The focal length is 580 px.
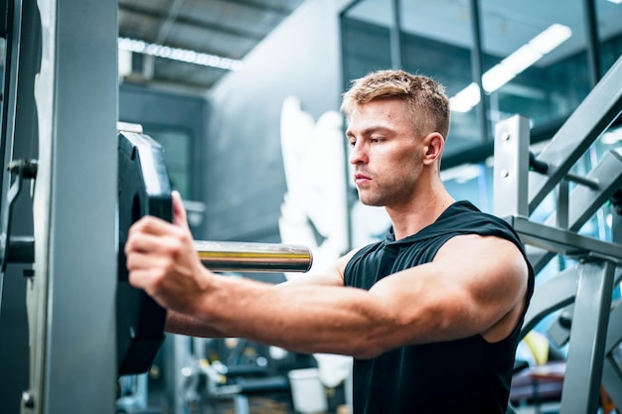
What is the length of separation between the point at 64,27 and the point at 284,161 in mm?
6198

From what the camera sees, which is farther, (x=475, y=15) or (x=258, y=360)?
(x=258, y=360)

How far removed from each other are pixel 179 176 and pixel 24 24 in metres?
8.56

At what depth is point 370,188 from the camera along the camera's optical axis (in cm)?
138

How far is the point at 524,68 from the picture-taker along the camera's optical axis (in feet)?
17.7

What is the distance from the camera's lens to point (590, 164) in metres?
4.65

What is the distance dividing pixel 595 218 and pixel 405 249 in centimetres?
353

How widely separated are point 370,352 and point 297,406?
13.2 ft

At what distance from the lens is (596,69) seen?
3.83m

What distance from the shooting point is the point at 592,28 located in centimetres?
389

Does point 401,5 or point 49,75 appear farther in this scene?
point 401,5

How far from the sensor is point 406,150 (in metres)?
1.39

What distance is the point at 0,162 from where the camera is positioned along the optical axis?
115 centimetres

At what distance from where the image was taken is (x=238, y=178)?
8.37m

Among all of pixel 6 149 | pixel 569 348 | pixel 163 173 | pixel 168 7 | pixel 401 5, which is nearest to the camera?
pixel 163 173

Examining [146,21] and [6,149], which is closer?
[6,149]

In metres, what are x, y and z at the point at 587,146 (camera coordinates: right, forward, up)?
(0.76, 1.61, 0.17)

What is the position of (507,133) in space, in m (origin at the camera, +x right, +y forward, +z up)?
(0.55, 1.62, 0.20)

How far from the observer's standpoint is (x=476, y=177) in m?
7.89

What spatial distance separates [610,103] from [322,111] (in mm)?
4846

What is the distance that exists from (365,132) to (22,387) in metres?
0.89

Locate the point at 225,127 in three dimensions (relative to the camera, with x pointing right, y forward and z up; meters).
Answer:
(-1.31, 8.91, 1.21)

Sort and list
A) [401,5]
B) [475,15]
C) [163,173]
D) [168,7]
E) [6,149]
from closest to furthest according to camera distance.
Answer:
[163,173] < [6,149] < [475,15] < [401,5] < [168,7]
